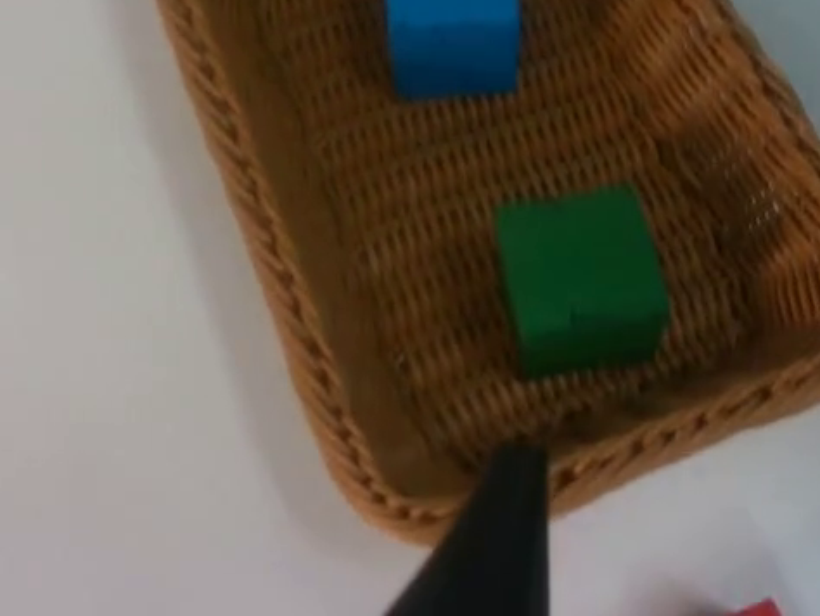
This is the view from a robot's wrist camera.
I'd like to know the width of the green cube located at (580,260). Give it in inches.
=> About 2.0 in
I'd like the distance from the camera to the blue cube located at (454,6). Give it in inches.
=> About 15.5 in
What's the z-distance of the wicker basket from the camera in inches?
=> About 16.3 in
